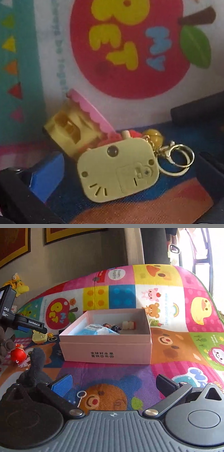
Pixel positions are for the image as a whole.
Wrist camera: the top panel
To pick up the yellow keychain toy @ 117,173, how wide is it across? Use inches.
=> About 1.7 in.
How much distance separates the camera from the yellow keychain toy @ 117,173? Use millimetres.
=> Looks like 169 mm.
